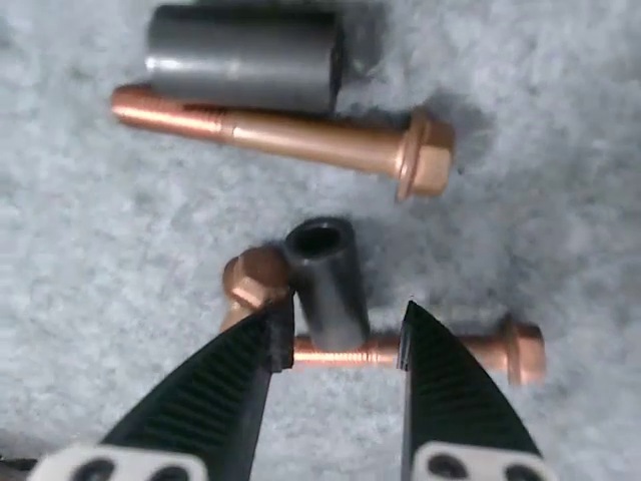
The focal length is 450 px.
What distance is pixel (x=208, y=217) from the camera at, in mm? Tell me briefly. Looking through the camera, pixel (x=208, y=217) is about 127 mm away.
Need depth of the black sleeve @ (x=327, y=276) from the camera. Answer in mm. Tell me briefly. Measured from the camera, the black sleeve @ (x=327, y=276) is 111 mm away.
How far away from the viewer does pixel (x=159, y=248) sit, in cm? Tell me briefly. From where the picture was taken, pixel (x=159, y=248) is about 13.6 cm away.
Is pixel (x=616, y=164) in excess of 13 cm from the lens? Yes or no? No.
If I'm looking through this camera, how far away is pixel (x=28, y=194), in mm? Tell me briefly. The distance between the lens and pixel (x=28, y=194) is 132 mm.
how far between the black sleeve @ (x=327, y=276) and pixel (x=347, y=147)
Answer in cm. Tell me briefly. The real-world distance between the black sleeve @ (x=327, y=276) and pixel (x=347, y=147) is approximately 3.2 cm.
